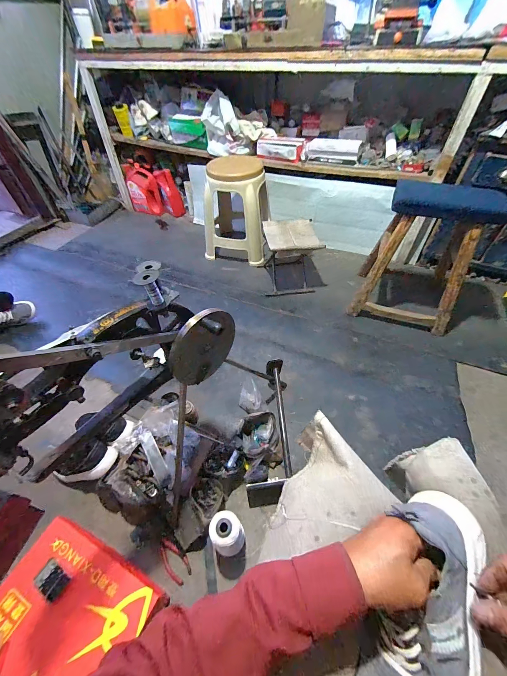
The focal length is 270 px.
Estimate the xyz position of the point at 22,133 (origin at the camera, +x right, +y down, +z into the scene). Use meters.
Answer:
(-1.072, -0.952, 1.272)

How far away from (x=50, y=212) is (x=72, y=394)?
1609mm

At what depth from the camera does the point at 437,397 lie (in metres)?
0.906

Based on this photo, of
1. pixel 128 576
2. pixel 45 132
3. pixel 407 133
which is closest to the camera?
pixel 128 576

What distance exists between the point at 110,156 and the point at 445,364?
73.58 inches

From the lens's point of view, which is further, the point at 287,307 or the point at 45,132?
the point at 45,132

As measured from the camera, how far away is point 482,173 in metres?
1.008

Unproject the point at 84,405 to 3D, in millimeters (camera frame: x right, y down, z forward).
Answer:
(-540, 217, 875)

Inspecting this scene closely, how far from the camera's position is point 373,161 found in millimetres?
1182

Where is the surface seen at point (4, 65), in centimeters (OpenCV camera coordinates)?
(-104.3, -114.1, 114.6)

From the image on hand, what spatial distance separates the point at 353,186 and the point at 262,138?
473mm

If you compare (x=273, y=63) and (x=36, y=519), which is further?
(x=273, y=63)

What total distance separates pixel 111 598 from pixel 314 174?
1.570 meters

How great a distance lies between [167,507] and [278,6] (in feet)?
5.187

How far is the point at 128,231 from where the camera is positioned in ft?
4.930

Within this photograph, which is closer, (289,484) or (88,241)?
(289,484)

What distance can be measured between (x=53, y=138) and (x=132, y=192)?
0.396 metres

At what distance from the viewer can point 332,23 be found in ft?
3.062

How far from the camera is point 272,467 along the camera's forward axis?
76.8cm

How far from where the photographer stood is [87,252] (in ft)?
4.513

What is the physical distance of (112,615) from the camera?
49.3 cm

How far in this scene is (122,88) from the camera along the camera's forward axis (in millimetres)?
1242

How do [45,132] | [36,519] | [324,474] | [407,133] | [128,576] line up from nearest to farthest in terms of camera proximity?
[324,474] → [128,576] → [36,519] → [407,133] → [45,132]
